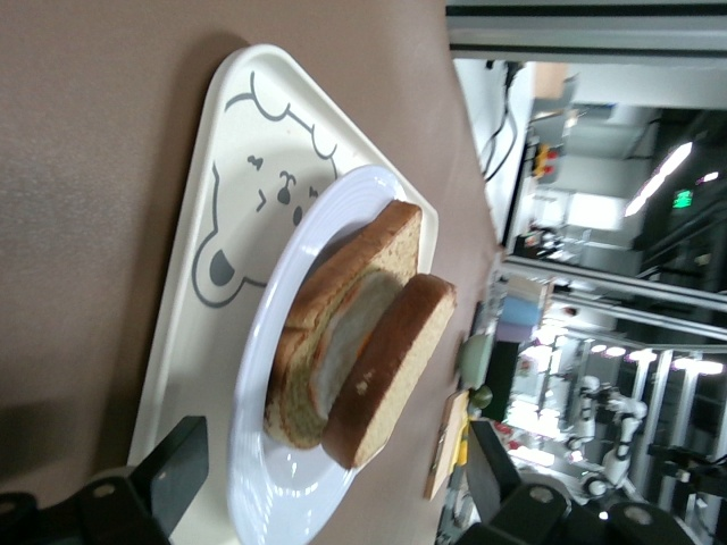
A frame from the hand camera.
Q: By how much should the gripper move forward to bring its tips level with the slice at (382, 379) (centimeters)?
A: 3.0 centimeters
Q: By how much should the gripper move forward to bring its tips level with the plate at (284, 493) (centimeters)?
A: 7.9 centimeters
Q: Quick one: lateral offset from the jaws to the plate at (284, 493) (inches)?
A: left: 1.4 inches
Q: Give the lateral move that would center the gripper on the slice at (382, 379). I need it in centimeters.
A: right: 1.7 centimeters
